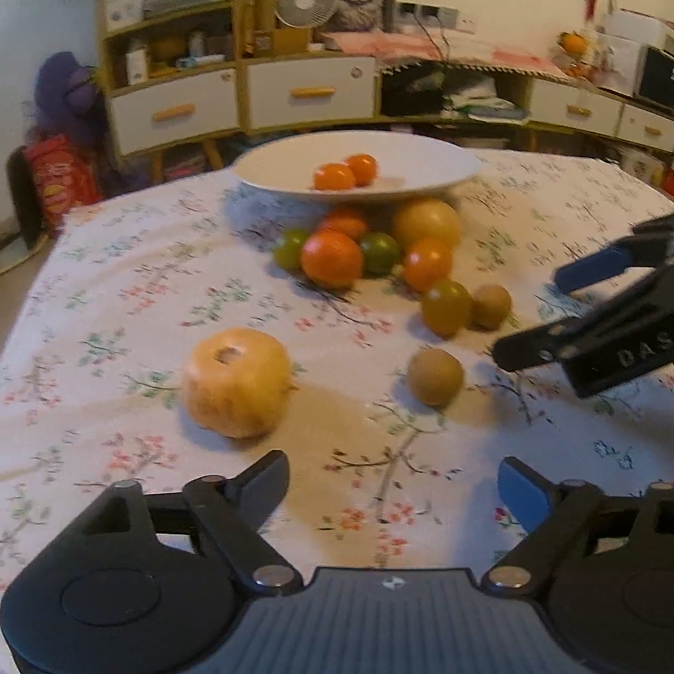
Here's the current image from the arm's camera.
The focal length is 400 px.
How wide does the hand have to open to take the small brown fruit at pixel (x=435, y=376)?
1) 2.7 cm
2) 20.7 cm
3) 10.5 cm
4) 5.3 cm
1
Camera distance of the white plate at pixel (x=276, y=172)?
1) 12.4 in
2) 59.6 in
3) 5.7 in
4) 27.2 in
1
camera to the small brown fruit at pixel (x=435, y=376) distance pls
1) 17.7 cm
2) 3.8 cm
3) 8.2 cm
1
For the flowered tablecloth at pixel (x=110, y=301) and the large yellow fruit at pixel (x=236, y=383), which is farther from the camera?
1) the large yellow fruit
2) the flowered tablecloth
2
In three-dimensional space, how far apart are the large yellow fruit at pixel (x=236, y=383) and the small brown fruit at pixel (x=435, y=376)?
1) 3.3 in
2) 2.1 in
1
